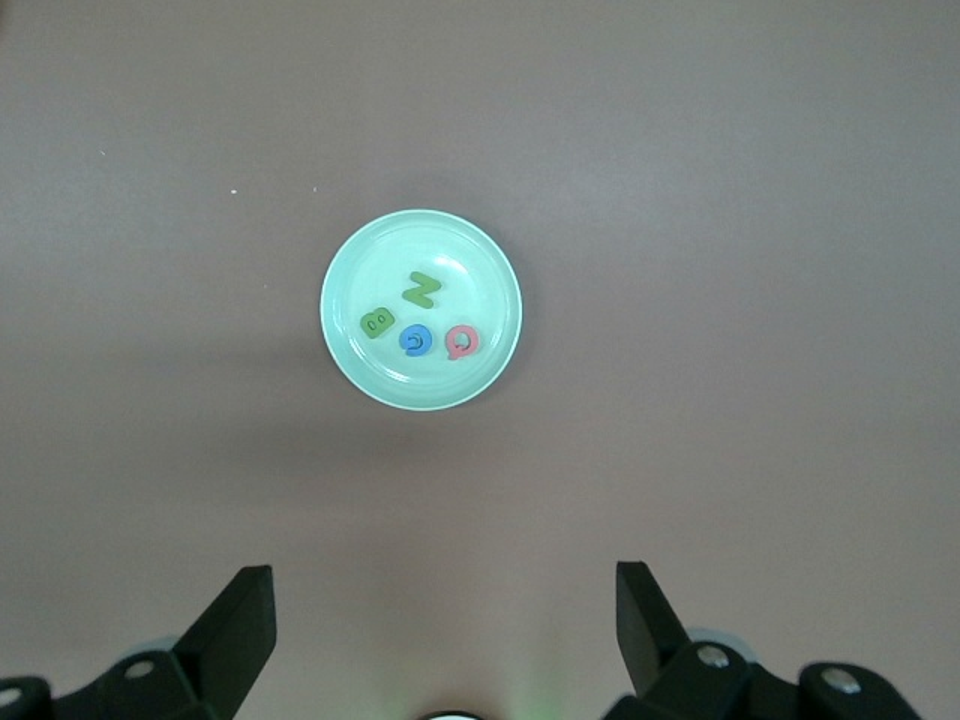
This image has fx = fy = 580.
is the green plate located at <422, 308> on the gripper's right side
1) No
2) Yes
1
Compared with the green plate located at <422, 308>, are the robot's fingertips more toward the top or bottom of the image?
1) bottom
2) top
1
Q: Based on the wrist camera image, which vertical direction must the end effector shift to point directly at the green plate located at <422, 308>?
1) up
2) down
1
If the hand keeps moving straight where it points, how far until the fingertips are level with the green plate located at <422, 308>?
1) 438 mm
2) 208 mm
1
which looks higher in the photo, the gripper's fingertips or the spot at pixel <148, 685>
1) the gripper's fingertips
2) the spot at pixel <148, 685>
1
